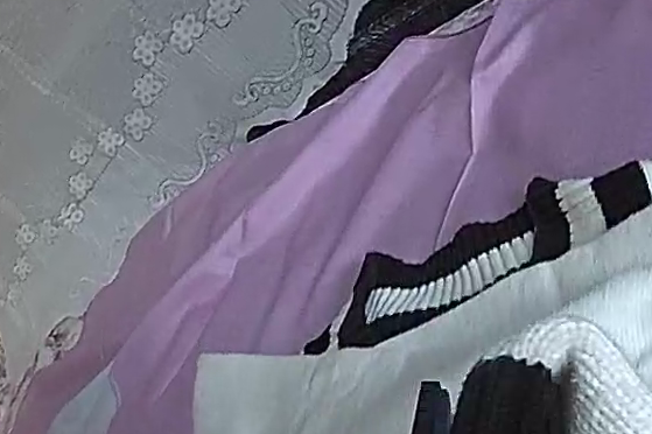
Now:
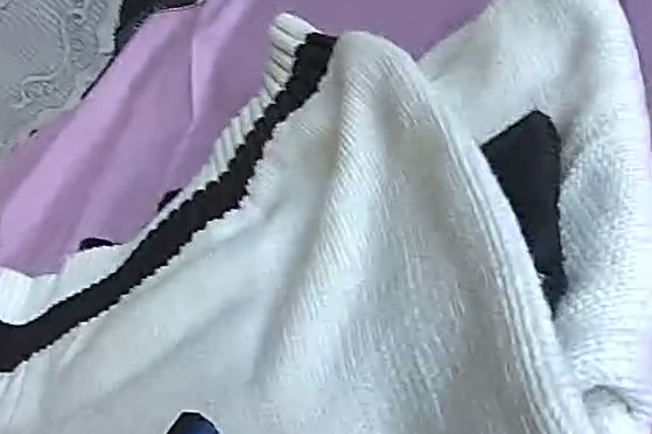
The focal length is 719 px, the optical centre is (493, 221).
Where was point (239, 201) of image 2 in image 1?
[573, 250]
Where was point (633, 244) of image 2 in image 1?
out of view
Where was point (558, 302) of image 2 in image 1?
out of view
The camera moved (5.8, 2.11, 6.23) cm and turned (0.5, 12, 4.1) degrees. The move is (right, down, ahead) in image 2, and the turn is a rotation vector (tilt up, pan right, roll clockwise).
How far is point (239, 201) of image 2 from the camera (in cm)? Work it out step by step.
Same point in image 1: (573, 250)
Lens distortion: too large to triangulate
Depth ≈ 23.2 cm
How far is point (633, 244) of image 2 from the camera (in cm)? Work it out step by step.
Same point in image 1: out of view, so can't triangulate
Depth ≈ 13.3 cm
